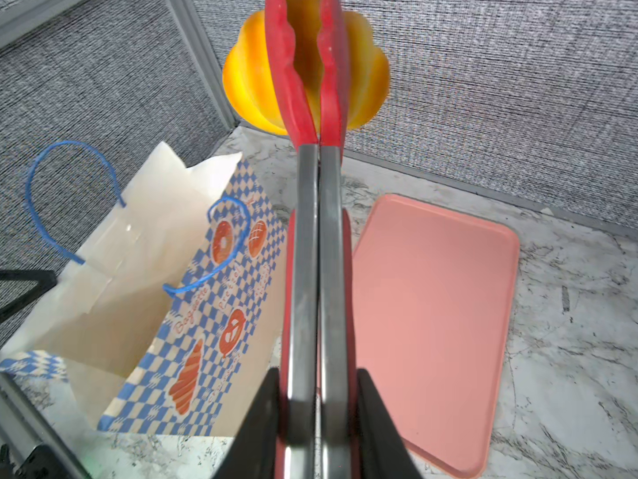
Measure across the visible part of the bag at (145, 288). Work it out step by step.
Actual size ≈ 30.2 cm
Edge pixels: (126, 431), (166, 145)
Apparent size = √((166 - 126)² + (431 - 145)²) = 289 px
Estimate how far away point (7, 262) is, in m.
0.55
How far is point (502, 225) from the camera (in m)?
0.56
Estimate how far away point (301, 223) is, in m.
0.09
